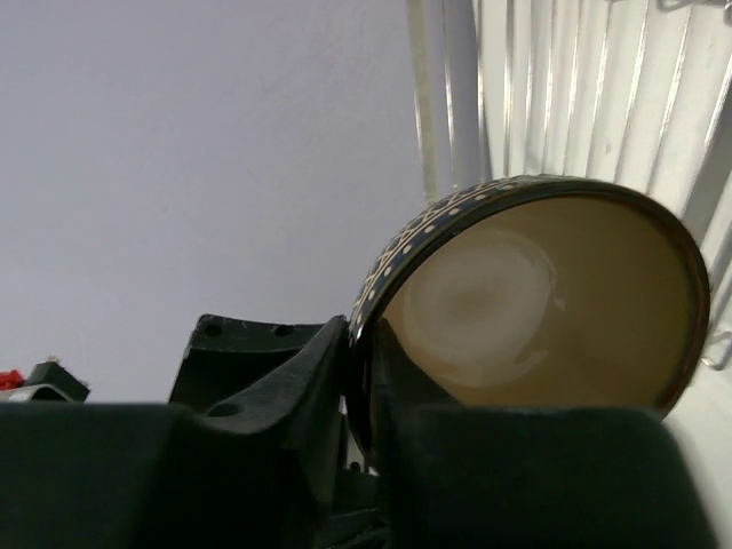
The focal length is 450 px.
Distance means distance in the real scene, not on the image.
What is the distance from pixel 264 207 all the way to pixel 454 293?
46.9 centimetres

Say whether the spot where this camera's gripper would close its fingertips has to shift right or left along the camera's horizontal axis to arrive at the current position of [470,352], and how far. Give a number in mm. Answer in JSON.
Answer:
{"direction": "right", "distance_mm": 44}

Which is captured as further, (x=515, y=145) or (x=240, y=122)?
(x=240, y=122)

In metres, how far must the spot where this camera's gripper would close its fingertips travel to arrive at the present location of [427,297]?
0.03

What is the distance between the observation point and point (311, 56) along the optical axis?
0.54 metres

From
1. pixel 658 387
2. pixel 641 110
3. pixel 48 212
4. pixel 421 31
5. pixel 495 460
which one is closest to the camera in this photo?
pixel 495 460

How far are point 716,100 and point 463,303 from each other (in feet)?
0.69

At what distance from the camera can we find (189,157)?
0.56 m

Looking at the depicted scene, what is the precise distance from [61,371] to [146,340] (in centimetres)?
50.7

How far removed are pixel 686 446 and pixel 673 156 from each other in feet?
0.77

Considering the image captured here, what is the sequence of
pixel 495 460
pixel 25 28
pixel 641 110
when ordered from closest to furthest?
pixel 495 460, pixel 641 110, pixel 25 28

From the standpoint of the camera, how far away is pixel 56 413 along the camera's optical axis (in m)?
0.03

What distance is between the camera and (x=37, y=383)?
0.17m

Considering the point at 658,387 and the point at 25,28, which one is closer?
the point at 658,387

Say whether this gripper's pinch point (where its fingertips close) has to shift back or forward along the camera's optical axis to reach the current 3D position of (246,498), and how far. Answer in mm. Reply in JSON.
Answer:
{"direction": "back", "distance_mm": 96}

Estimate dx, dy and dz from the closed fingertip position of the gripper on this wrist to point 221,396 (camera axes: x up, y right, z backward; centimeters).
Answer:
(-3.5, -6.1, -4.4)

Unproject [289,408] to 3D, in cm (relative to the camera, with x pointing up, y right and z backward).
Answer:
(-2.3, -1.4, -7.5)

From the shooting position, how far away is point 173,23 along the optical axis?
49.9 centimetres

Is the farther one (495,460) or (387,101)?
(387,101)

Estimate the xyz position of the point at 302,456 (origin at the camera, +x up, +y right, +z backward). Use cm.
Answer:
(-2.9, -1.1, -7.1)

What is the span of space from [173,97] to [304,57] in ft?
0.53

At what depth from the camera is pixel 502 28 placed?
1.474 ft

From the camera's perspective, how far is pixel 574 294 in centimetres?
16.8

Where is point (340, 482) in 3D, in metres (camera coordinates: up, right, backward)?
(-0.082, -0.014, -0.176)

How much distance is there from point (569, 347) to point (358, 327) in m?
0.10

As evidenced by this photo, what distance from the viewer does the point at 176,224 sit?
58.3 centimetres

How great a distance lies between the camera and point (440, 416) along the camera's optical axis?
34mm
